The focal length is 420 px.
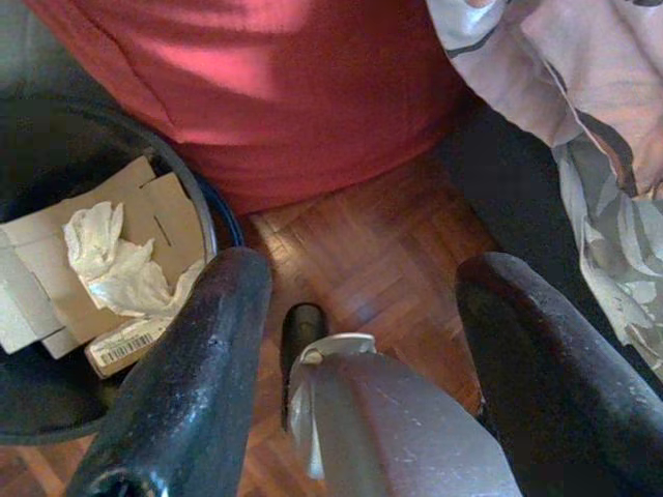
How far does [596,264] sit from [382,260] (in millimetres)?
295

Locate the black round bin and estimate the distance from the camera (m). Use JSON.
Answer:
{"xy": [196, 195], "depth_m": 0.372}

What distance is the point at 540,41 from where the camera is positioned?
272 millimetres

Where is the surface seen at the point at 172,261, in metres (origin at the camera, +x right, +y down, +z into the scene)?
(-0.176, 0.016, 0.470)

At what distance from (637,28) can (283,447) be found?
632 millimetres

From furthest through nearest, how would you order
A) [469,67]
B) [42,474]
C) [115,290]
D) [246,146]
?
[42,474]
[115,290]
[246,146]
[469,67]

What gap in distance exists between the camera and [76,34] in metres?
0.244

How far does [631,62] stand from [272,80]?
0.243 meters

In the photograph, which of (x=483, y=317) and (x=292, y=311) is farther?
(x=292, y=311)

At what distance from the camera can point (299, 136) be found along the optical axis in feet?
1.410

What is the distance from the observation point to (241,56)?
289 mm

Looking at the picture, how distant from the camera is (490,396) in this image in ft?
0.285

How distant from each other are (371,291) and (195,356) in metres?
0.597

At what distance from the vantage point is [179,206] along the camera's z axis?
1.440ft

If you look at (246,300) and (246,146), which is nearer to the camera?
(246,300)

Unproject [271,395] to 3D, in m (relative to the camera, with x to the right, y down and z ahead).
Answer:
(-0.088, 0.224, 0.633)

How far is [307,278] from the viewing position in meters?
0.646

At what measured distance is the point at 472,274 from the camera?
0.095m
